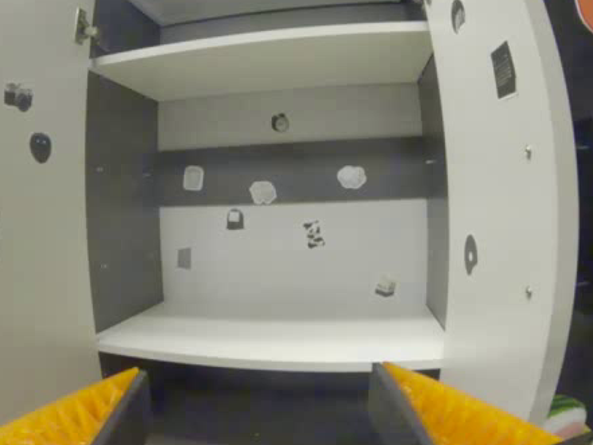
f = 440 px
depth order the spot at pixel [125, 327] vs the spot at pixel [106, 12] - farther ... The spot at pixel [125, 327]
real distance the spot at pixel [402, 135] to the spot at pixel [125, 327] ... 24.7 in
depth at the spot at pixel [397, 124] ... 30.5 in
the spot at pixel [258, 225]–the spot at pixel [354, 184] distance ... 8.0 in
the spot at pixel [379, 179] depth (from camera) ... 31.2 in
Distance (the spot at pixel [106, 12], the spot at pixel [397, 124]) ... 22.0 in
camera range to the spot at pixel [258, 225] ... 32.7 in
